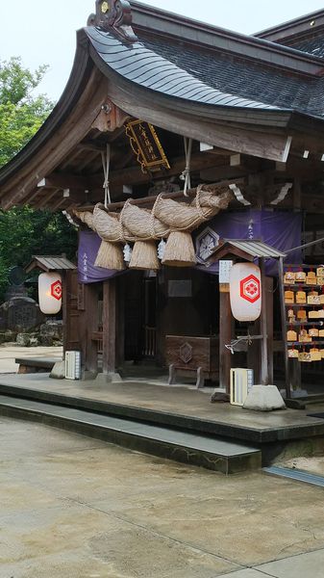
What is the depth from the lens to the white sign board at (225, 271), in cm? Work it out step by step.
Edges: (226, 260), (224, 283)
Actual span parallel to the image plane ≈ 33.2 cm
Span in the image = √((226 − 224)² + (283 − 260)²) = 23 px
Focal length ≈ 660 px
Distance = focal length × actual span ÷ span in the image = 660 × 33.2 ÷ 23 = 952.7 cm
